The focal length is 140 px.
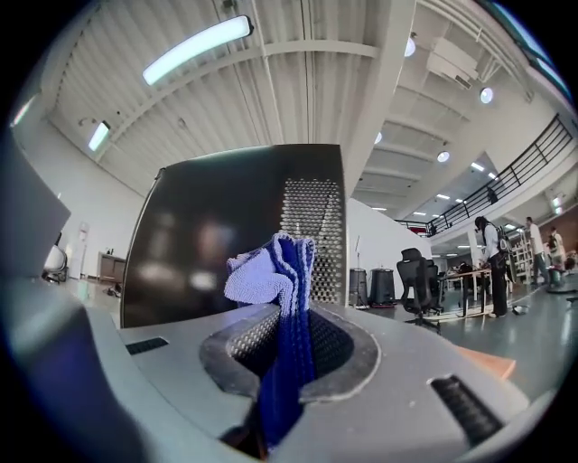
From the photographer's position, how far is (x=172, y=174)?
198 mm

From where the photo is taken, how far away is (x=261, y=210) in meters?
0.151

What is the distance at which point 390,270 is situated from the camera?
128.73 inches

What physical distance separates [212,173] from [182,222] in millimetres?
85

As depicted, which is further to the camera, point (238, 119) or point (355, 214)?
point (355, 214)

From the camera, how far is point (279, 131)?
169.8 cm

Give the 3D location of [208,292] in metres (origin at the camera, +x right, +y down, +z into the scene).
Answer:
(-0.091, 0.063, 0.126)

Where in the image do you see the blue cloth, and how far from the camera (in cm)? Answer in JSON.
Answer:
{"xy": [275, 280], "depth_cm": 9.3}

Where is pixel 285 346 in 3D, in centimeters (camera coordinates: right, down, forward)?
(-0.5, 8.5, 8.6)

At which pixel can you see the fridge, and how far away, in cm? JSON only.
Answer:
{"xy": [235, 234], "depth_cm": 14.4}

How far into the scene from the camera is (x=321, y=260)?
12.7cm

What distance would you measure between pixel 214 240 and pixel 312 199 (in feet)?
0.399

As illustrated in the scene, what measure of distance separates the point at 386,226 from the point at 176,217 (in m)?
4.976

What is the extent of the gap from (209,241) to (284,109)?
2029 mm

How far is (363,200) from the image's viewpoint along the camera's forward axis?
5.570 meters

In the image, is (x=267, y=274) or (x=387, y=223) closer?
(x=267, y=274)

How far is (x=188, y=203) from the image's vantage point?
0.549 ft

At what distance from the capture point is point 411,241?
3783 millimetres

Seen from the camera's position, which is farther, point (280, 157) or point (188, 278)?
point (280, 157)
